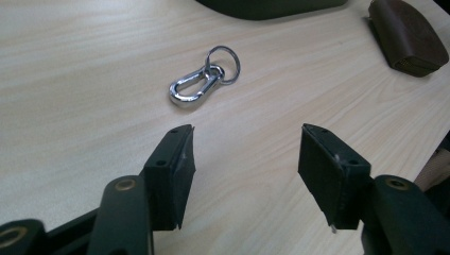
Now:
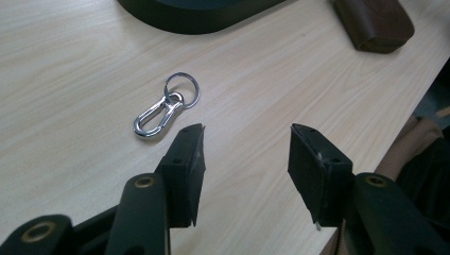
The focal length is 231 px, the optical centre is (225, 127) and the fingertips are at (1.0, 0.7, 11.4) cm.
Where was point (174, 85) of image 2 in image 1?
[215, 59]
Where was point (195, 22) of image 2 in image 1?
[240, 6]
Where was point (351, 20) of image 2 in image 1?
[388, 37]
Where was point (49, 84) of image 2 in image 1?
[84, 30]
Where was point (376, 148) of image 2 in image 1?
[410, 163]
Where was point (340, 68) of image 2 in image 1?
[375, 80]
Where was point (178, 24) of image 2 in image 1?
[222, 4]
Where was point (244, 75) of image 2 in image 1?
[284, 66]
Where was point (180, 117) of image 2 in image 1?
[218, 92]
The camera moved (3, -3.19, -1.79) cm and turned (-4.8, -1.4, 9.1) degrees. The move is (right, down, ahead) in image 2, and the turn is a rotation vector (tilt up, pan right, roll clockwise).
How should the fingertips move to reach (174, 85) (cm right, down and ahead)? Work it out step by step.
In image 1: (215, 59)
Lens distortion: small
Corrected for the turn = (215, 59) rotated by (4.8, 1.4, -9.1) degrees = (208, 40)
Parallax in y = 40 - 85 = -45 px
Pixels from centre = 40 - 127 = -87 px
Depth = (focal length · move down - pixels from centre · move ahead) / parallax = (231 · (-3.19) - (-87) · (-1.79)) / (-45) = (-736.89 - 155.73) / (-45) = -892.62 / (-45) = 19.8 cm
Right of the camera = (x - centre x) · depth / focal length = (174 - 225) · 19.8 / 231 = -4.4 cm
Down from the camera = (y - centre y) · depth / focal length = (85 - 127) · 19.8 / 231 = -3.6 cm
From the fingertips = (right, down, depth) - fingertips = (-4.4, -3.6, 19.8) - (1.0, 0.7, 11.4) = (-5.4, -4.3, 8.4) cm
Would closing now pinch that exact spot? no
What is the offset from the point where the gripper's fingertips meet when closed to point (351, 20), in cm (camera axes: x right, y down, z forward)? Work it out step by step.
In image 1: (388, 37)
Lens distortion: small
Corrected for the turn = (388, 37) rotated by (4.8, 1.4, -9.1) degrees = (385, -15)
Parallax in y = -15 - 20 = -35 px
Pixels from centre = -15 - 127 = -142 px
Depth = (focal length · move down - pixels from centre · move ahead) / parallax = (231 · (-3.19) - (-142) · (-1.79)) / (-35) = (-736.89 - 254.18) / (-35) = -991.07 / (-35) = 28.3 cm
Right of the camera ≈ 15.7 cm
Down from the camera ≈ -13.2 cm
From the fingertips = (right, down, depth) - fingertips = (15.7, -13.2, 28.3) - (1.0, 0.7, 11.4) = (14.7, -13.9, 16.9) cm
Would closing now pinch that exact spot? no
